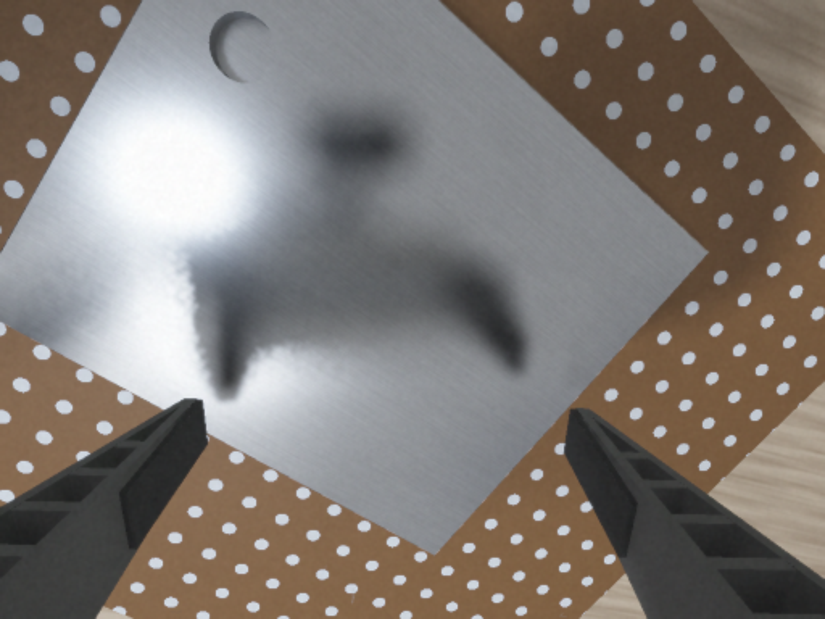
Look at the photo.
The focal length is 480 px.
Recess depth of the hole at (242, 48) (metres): 0.006m
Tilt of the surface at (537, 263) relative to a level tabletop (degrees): 0 degrees
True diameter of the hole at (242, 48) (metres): 0.017m
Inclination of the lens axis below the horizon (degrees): 71 degrees
